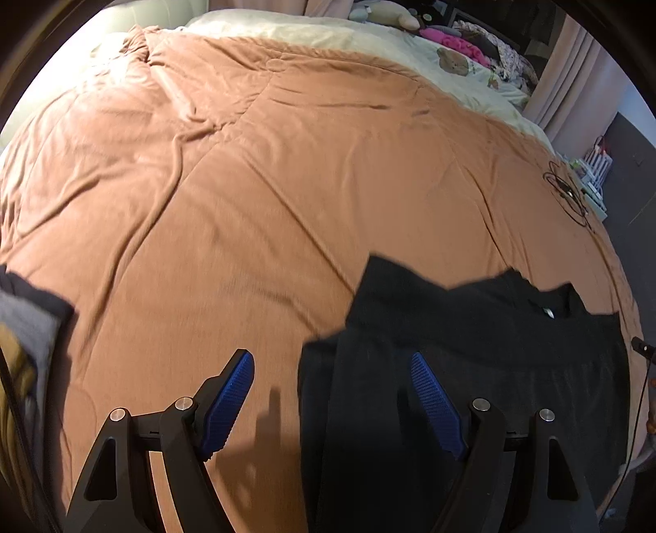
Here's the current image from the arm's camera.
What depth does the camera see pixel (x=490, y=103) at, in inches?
~22.0 inches
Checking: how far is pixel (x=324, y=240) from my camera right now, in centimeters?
~21.5 centimeters
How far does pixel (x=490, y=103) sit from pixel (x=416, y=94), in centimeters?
~38.7 centimeters
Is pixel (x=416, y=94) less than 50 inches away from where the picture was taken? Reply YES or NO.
YES
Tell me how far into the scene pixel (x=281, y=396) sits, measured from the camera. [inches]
~5.7 inches
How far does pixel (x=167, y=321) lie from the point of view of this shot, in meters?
~0.151 meters
